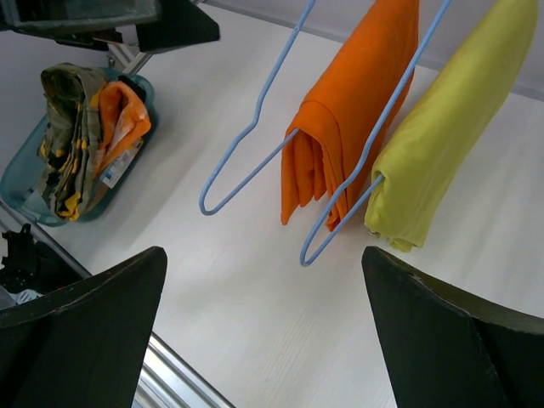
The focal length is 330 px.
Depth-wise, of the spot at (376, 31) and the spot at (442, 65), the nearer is the spot at (376, 31).
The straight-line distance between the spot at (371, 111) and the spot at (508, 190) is 31.6 cm.
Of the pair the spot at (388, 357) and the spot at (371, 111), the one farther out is the spot at (371, 111).
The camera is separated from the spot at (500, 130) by 57.0 cm.
